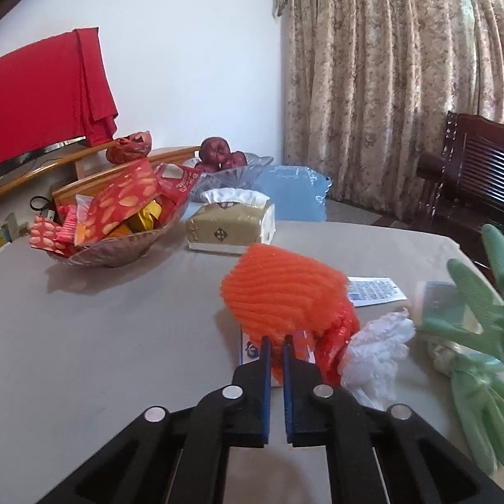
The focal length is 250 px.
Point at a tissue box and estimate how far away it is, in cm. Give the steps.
Pixel: (219, 227)
Endpoints: (230, 202), (231, 253)
Size in the image = √((231 − 230)² + (253 − 202)²) = 51 px
Real size ≈ 7.3 cm
Distance = focal length × real size ÷ size in the image = 250 × 7.3 ÷ 51 = 35.8 cm
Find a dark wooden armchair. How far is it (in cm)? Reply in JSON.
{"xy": [478, 181], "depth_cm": 112.8}
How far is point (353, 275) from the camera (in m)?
0.313
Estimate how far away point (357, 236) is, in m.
0.401
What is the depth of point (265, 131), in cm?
208.1
